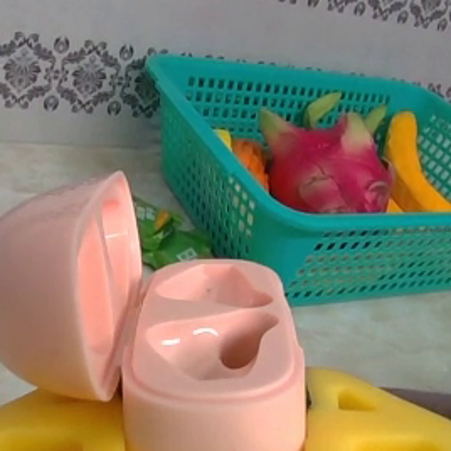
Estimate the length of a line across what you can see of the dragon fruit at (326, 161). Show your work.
True size ~ 9.0 cm
Edges: (271, 161), (381, 161)
Apparent size = 381 - 271 = 110 px
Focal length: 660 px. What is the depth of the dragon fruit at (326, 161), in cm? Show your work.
Distance from the camera = focal length * true size / apparent size = 660 * 9.0 / 110 = 54.0 cm
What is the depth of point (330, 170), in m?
0.525
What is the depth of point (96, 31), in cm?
58.1
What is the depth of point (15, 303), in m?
0.067
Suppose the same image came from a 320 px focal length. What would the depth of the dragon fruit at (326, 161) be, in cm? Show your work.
Distance from the camera = focal length * true size / apparent size = 320 * 9.0 / 110 = 26.2 cm
